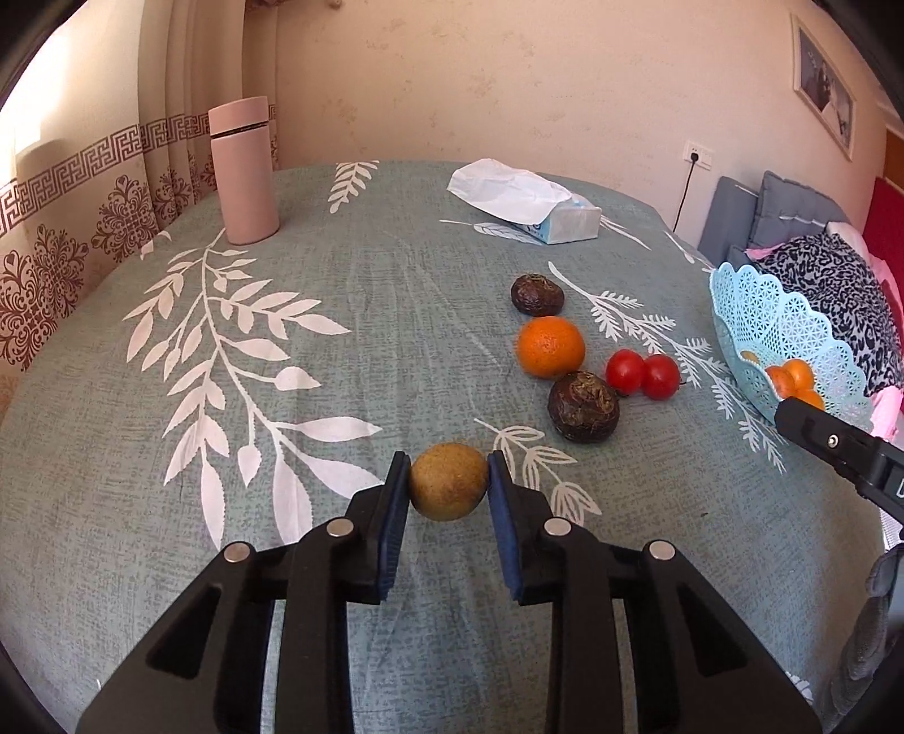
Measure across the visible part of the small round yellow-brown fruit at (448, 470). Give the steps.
Actual span ≈ 2.6 cm
Edges: (448, 442), (448, 520)
Span in pixels = 520 − 442 = 78 px
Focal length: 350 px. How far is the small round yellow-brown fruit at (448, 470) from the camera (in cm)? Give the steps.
Depth = focal length × actual span / span in pixels = 350 × 2.6 / 78 = 11.7 cm
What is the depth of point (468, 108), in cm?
82.9
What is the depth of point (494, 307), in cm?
25.0
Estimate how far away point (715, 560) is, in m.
0.117
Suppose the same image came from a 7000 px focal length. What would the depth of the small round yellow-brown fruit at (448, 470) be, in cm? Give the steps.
Depth = focal length × actual span / span in pixels = 7000 × 2.6 / 78 = 233.3 cm
